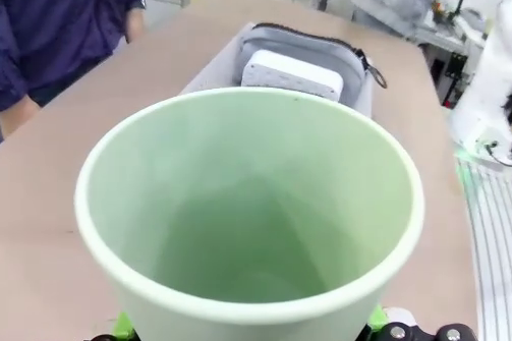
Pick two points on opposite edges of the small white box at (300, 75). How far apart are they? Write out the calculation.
Actual size ≈ 13.2 cm
Endpoints: (246, 66), (342, 82)
Size in pixels = sqrt((342 - 246)^2 + (82 - 66)^2) = 97 px
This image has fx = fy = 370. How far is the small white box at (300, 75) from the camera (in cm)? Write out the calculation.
Distance from the camera = focal length * actual size / size in pixels = 370 * 13.2 / 97 = 50.4 cm
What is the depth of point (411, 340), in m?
0.09
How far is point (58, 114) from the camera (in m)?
0.47
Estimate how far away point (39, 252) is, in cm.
31.4
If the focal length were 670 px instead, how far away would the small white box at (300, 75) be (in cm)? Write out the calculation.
Distance from the camera = focal length * actual size / size in pixels = 670 * 13.2 / 97 = 91.2 cm
